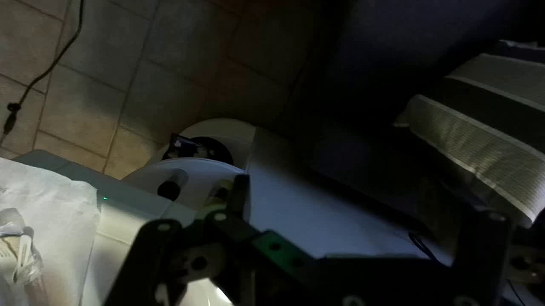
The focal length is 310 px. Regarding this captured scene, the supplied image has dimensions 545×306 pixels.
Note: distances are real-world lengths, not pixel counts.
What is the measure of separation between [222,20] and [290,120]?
1.559 ft

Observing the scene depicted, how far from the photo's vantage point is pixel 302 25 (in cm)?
120.3

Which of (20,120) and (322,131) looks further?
(20,120)

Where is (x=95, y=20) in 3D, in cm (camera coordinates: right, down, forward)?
(-69.0, -51.5, 120.0)

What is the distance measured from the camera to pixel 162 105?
1.292 meters

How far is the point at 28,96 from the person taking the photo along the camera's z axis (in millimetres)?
1285

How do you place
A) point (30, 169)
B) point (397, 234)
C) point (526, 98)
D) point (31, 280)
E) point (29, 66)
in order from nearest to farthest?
point (30, 169) < point (31, 280) < point (526, 98) < point (397, 234) < point (29, 66)

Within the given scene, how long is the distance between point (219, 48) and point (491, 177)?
100.6cm

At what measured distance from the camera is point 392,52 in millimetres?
799

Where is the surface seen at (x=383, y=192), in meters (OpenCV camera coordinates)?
(0.257, 0.092, 0.742)

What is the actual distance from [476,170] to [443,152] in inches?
3.77

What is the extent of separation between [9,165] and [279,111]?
1.004m

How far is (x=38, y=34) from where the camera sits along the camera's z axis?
1.214m

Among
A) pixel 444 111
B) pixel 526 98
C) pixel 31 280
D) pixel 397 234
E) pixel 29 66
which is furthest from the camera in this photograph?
pixel 29 66

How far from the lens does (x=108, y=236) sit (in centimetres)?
42.2

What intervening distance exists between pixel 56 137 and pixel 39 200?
3.718 feet

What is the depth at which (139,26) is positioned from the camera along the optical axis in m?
1.206

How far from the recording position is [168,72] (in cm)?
125.4

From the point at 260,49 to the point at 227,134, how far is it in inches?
15.79

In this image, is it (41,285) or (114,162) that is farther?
(114,162)

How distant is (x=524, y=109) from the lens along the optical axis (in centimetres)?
57.4

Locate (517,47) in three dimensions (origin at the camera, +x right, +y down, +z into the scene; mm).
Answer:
(542, -238, 699)
